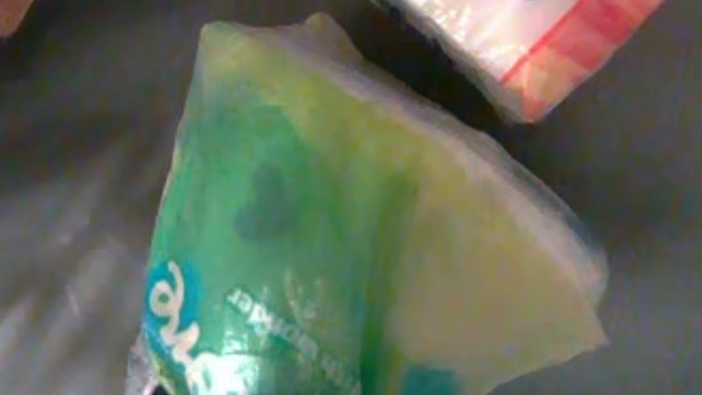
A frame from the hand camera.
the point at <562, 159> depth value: 98 millimeters
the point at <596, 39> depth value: 73 millimeters
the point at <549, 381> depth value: 104 millimeters
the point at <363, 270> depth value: 74 millimeters
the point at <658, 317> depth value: 99 millimeters
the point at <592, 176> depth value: 97 millimeters
